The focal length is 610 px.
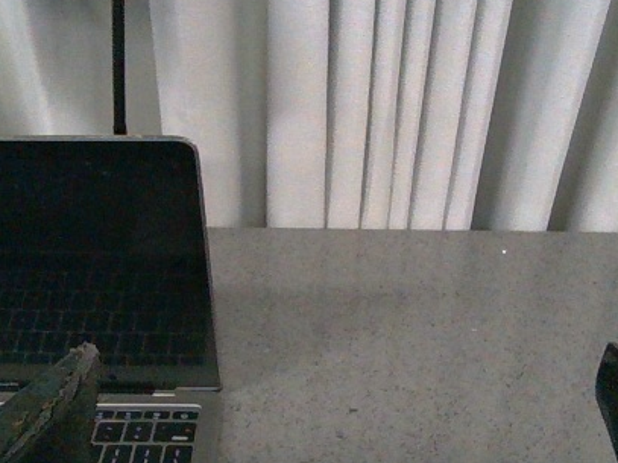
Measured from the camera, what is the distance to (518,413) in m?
0.429

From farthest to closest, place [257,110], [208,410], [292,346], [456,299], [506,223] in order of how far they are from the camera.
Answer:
[506,223] → [257,110] → [456,299] → [292,346] → [208,410]

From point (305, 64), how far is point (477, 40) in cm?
15.0

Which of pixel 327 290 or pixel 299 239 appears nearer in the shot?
pixel 327 290

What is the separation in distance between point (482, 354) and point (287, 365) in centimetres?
15.3

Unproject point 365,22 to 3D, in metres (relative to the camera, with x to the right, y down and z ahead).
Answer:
(0.047, -0.178, 0.512)

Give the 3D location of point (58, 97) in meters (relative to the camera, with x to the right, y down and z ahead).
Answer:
(-0.235, -0.125, 0.556)

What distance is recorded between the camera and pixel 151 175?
0.316 metres

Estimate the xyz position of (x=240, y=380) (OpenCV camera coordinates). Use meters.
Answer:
(-0.051, 0.111, 0.449)

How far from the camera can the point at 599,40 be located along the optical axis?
530mm

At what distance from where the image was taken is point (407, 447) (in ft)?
1.317

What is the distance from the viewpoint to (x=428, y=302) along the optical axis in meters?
0.535

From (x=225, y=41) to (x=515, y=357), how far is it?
1.187 ft

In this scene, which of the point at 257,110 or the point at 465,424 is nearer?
the point at 465,424

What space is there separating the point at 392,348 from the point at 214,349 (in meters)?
0.154

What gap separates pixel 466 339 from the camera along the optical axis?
1.625 ft

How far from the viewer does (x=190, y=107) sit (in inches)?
21.91

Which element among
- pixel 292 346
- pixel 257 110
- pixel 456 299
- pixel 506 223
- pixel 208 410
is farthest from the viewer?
pixel 506 223

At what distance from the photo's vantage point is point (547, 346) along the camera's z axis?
489mm

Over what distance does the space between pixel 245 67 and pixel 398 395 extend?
0.327 m

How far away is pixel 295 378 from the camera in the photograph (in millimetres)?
451

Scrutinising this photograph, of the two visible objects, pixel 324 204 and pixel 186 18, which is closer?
pixel 186 18

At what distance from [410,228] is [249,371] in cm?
26.4
